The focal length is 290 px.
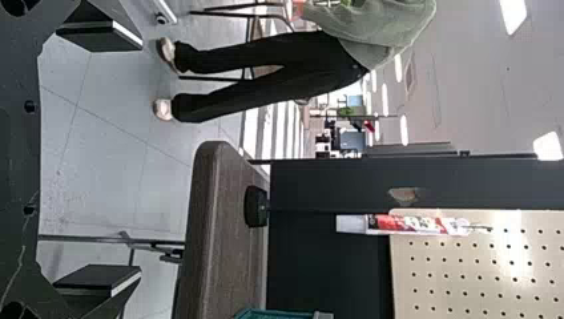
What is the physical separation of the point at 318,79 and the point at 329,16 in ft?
0.81

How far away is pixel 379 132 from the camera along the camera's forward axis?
628.3 centimetres

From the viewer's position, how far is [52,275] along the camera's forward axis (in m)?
0.86

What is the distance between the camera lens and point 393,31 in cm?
107.4

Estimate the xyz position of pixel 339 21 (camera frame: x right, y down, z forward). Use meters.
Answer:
(0.217, -0.518, 1.083)

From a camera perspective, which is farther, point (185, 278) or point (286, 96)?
point (286, 96)

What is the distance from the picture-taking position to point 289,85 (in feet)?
4.11

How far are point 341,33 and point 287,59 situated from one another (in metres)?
0.25

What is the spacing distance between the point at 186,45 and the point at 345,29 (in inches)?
33.23

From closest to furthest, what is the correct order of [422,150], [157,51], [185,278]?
1. [185,278]
2. [157,51]
3. [422,150]

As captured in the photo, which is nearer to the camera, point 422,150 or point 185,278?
point 185,278

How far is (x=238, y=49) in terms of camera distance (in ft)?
4.46

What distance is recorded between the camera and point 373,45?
1.15 metres

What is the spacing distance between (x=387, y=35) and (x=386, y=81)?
5.84 m

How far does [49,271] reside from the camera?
33.61 inches

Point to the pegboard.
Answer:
(479, 265)

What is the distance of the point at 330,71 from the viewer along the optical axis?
3.962 feet

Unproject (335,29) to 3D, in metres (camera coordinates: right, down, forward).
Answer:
(0.207, -0.498, 1.107)
